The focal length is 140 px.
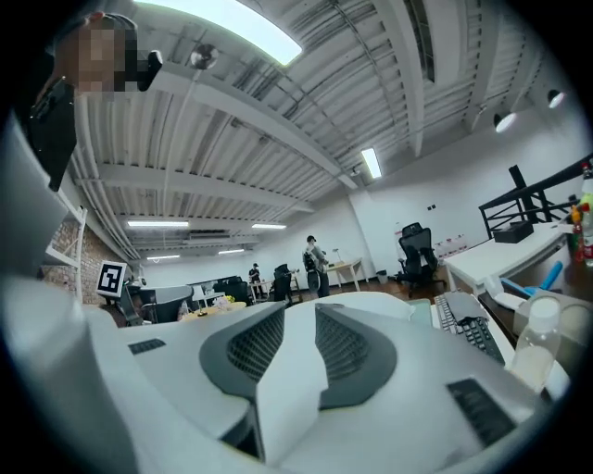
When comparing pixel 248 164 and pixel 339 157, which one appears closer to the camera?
pixel 248 164

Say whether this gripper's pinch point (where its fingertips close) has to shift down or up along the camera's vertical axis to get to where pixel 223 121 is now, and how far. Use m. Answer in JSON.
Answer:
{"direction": "up", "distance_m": 1.515}

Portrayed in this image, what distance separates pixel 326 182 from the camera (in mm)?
3754

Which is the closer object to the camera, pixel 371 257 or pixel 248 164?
pixel 248 164

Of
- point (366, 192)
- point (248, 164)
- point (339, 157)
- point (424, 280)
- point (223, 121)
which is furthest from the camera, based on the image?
point (366, 192)

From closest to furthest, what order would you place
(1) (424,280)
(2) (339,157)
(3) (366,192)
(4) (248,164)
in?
(1) (424,280) < (4) (248,164) < (2) (339,157) < (3) (366,192)

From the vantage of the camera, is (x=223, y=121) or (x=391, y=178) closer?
(x=223, y=121)

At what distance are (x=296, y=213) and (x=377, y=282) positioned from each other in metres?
3.48

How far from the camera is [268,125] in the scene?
1.39 meters

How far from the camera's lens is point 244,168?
2409 mm

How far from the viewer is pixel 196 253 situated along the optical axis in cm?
488.7

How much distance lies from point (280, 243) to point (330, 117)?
457.5cm

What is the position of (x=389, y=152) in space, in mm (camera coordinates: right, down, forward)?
(2307, -2033, 2845)

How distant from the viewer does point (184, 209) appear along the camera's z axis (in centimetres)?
290.8

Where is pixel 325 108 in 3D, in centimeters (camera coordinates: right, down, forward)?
(41.3, -181.8, 162.1)

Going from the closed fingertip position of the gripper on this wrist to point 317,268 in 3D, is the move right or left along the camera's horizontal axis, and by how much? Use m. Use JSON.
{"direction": "right", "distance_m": 0.432}

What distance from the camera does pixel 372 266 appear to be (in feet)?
12.19

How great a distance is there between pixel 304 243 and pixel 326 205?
1554 millimetres

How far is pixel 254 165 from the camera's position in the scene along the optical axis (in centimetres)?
240.3

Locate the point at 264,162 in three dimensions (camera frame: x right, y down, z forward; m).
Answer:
(-0.611, -1.327, 2.419)

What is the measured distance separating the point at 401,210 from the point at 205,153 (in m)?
4.30

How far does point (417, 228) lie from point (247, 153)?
297.0 cm

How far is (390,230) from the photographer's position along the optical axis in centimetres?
323.6

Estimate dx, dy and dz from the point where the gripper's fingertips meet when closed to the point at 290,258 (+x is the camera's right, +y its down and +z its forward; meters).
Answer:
(-0.256, 0.925, 5.231)

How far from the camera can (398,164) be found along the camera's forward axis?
2926mm

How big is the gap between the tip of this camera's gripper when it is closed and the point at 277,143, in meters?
2.52

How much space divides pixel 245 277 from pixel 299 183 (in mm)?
4324
